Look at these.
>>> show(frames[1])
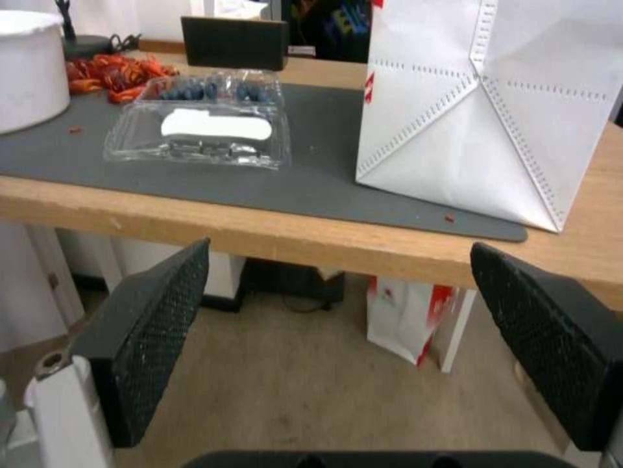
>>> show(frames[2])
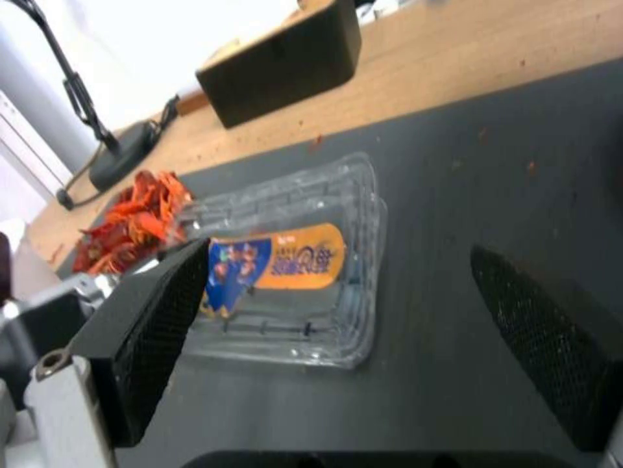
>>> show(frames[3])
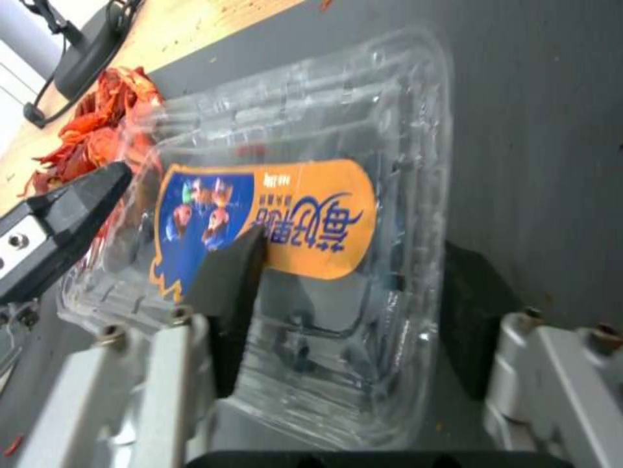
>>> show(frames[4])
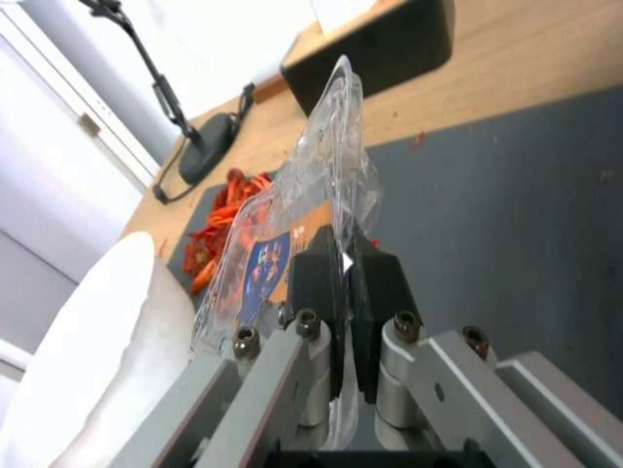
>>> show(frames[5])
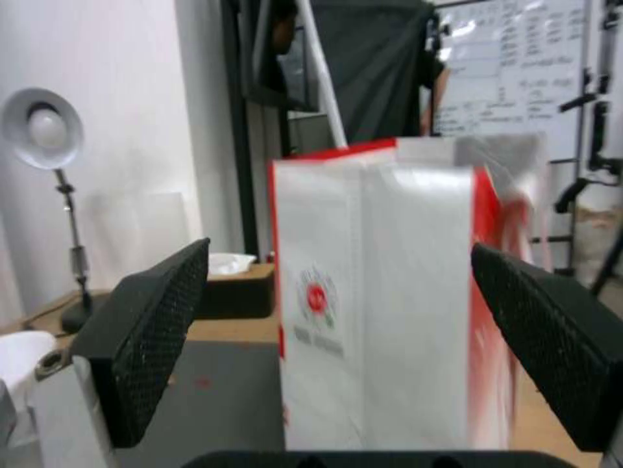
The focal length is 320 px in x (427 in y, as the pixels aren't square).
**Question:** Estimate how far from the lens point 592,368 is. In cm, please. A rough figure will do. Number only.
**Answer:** 7

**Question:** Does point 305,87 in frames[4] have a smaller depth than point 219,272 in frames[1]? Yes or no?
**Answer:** Yes

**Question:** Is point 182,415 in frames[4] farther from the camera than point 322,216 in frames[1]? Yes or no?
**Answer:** No

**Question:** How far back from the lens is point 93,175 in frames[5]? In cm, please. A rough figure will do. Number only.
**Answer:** 94

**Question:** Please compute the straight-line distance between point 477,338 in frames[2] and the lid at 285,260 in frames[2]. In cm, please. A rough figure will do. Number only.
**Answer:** 16

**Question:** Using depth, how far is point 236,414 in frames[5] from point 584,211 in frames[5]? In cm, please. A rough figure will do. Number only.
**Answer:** 292

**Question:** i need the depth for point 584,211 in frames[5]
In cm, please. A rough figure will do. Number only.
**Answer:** 238

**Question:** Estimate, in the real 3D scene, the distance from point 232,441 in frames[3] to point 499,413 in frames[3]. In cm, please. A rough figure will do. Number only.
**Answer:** 11

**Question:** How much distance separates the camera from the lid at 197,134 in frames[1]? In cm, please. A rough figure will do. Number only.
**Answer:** 36

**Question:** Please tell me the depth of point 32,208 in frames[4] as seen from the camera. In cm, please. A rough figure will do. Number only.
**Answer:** 71

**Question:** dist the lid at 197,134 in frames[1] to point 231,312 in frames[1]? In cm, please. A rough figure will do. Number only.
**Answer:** 103

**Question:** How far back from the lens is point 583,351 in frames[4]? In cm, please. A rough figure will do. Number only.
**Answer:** 19

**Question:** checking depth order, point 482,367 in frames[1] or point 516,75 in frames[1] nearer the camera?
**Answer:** point 516,75 in frames[1]

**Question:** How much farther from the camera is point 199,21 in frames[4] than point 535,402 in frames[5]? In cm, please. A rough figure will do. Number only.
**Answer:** 19

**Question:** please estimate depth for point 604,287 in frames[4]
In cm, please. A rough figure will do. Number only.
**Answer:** 20

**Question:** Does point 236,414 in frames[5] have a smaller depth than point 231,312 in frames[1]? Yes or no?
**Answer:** Yes

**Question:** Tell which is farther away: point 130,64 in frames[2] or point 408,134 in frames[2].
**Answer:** point 130,64 in frames[2]

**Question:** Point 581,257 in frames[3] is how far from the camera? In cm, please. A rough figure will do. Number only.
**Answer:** 11

